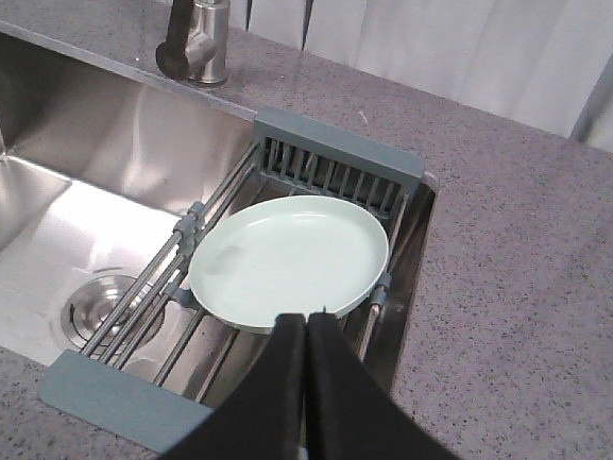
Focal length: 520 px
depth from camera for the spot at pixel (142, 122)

24.9 in

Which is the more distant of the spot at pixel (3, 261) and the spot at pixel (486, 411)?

the spot at pixel (3, 261)

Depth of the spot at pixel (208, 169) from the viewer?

25.3 in

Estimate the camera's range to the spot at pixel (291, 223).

21.2 in

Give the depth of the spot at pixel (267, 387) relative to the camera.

3.4 in

